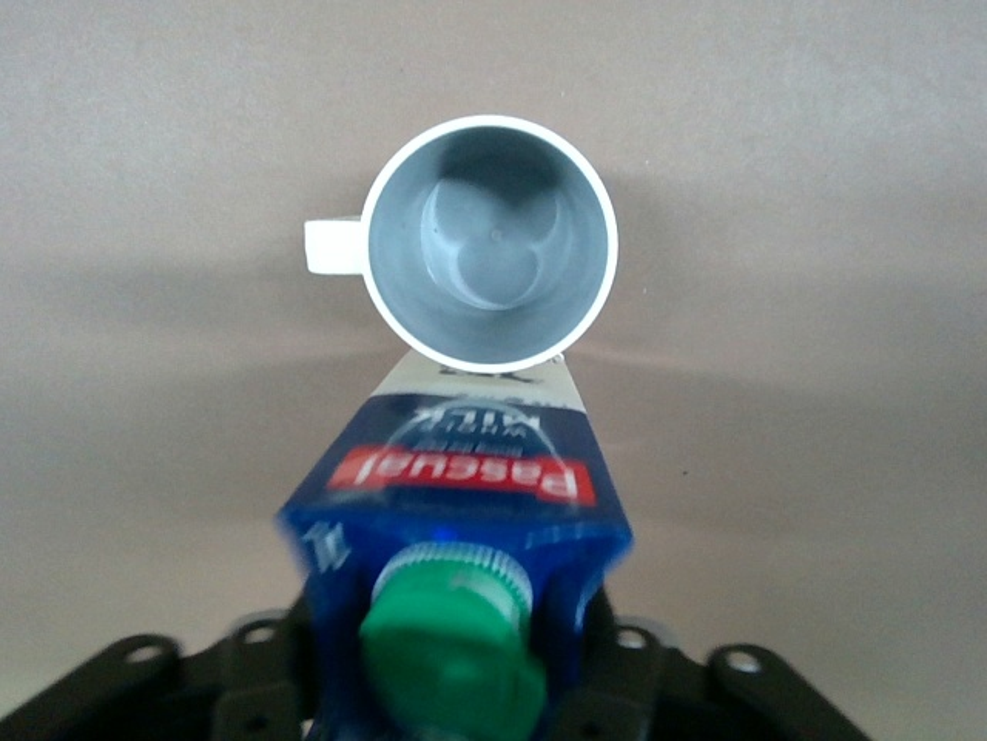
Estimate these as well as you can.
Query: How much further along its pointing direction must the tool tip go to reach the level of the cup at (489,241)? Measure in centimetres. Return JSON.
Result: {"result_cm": 13}
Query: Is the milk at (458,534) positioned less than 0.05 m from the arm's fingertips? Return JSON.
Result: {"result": false}
